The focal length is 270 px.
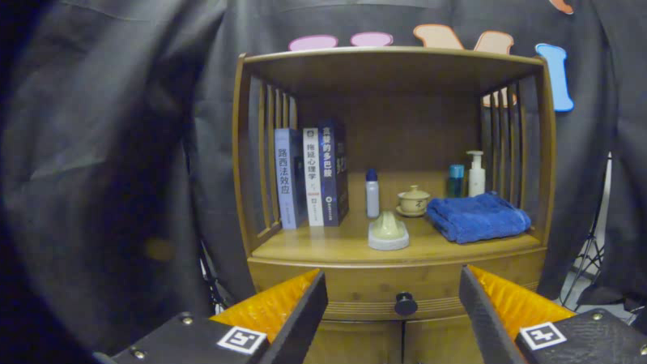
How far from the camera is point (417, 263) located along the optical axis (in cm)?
38.7

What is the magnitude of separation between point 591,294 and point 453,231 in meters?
1.292

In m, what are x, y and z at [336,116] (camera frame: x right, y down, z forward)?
(0.031, -0.213, 0.736)

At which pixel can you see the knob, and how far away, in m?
[404,304], 0.369 m

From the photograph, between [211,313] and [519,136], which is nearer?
[519,136]

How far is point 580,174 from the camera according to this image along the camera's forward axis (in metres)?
0.631

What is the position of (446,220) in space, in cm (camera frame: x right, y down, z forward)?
(22.8, 8.5, 45.4)

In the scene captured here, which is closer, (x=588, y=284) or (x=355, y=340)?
(x=355, y=340)

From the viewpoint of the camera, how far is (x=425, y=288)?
386 mm

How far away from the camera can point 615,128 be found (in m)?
0.554

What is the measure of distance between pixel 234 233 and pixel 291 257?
0.419 m

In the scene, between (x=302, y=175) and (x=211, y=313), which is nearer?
(x=302, y=175)

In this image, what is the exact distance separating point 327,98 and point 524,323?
29.68 inches

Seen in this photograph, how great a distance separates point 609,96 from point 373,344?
1323 millimetres

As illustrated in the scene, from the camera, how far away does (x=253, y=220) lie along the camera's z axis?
0.475m

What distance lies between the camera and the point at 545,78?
12.28 inches

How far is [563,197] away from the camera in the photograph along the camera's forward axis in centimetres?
66.7

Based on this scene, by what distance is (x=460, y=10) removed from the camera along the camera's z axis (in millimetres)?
623
